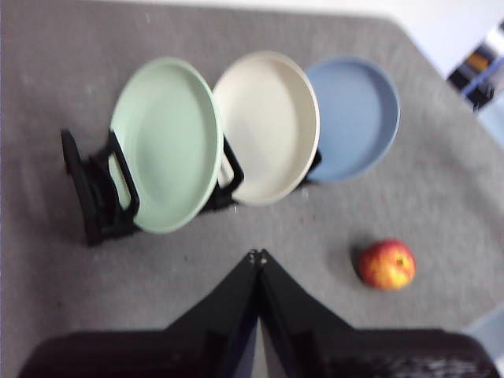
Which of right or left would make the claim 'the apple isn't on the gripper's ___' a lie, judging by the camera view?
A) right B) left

A

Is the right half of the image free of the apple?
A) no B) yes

A

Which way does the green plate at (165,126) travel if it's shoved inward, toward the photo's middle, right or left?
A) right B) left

A

